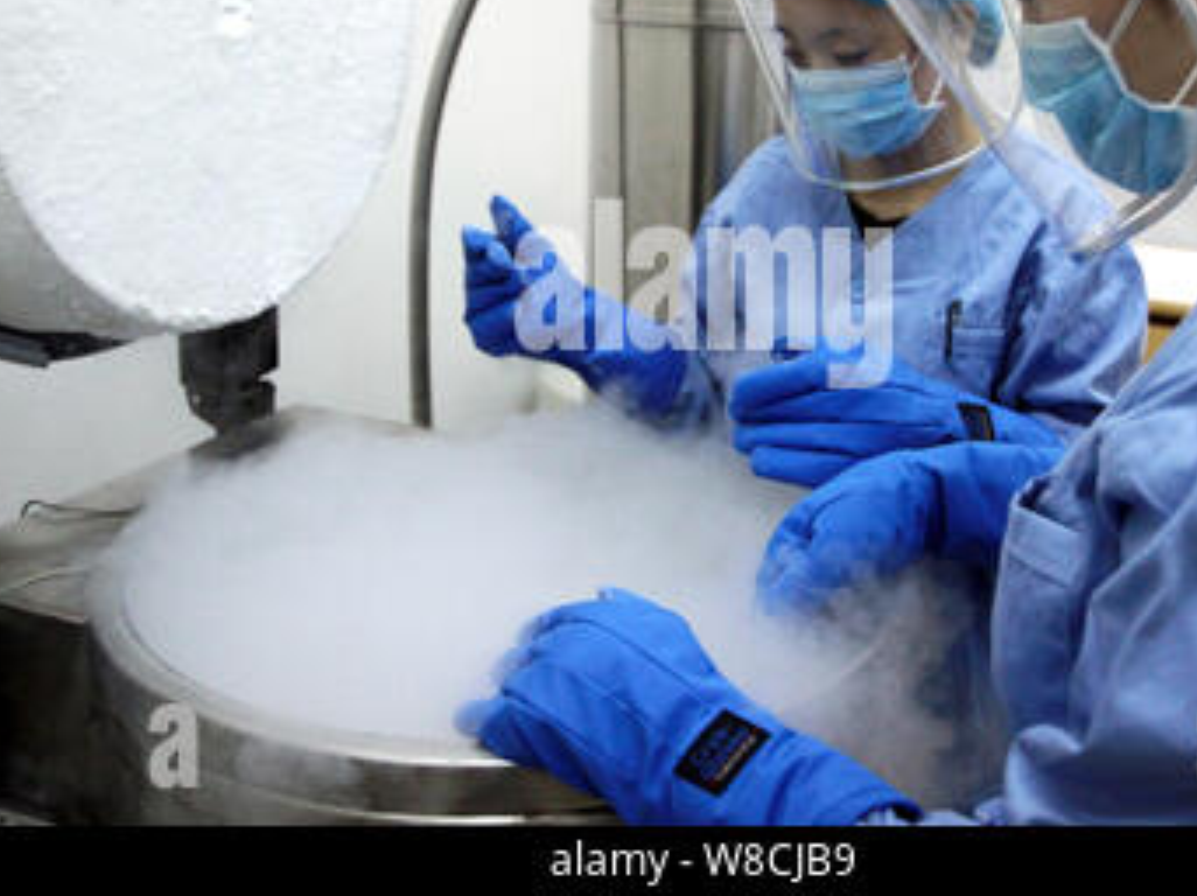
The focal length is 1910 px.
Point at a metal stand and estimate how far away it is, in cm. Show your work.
Position in the image: (232, 376)
Edges: (218, 439), (243, 323)
Size in pixels = sqrt((243 - 218)**2 + (439 - 323)**2) = 119 px
Physical size ~ 10.3 cm
Depth = focal length * physical size / size in pixels = 1910 * 10.3 / 119 = 165.3 cm
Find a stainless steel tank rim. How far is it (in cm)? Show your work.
Position in the image: (295, 750)
Edges: (96, 694), (603, 817)
Size in pixels = sqrt((603 - 96)**2 + (817 - 694)**2) = 522 px
Physical size ~ 37.4 cm
Depth = focal length * physical size / size in pixels = 1910 * 37.4 / 522 = 136.8 cm
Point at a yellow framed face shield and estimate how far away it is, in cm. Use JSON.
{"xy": [838, 36], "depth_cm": 189.9}
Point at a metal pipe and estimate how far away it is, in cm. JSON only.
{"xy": [439, 110], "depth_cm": 236.0}
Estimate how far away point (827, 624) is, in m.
1.578
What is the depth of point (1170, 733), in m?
1.180
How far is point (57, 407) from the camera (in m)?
2.059
